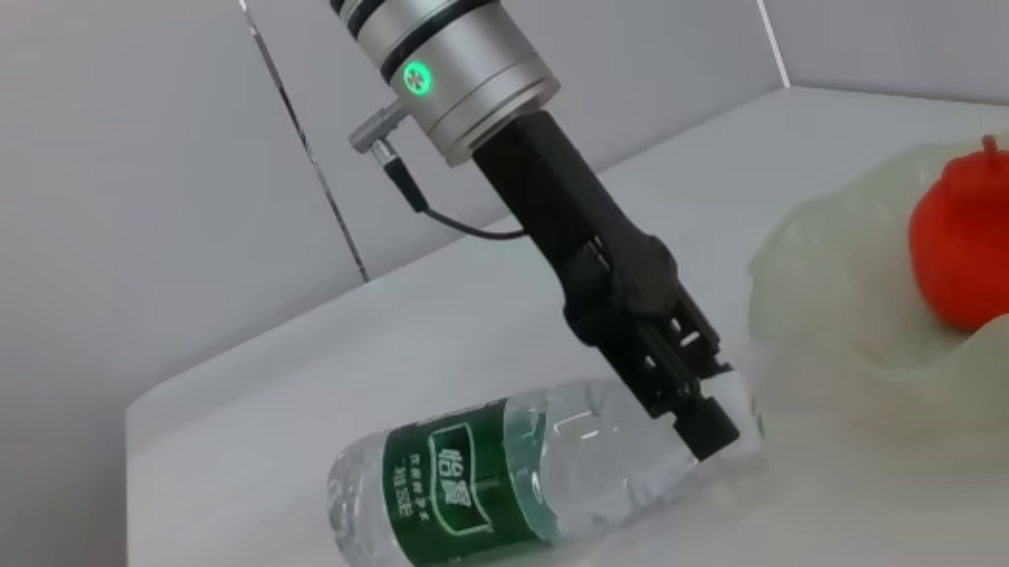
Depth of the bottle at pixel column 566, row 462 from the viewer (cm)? Around 46.0 centimeters.
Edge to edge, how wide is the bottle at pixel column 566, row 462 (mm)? Something like 55 millimeters.
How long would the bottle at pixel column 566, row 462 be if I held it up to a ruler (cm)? around 14.8 centimeters
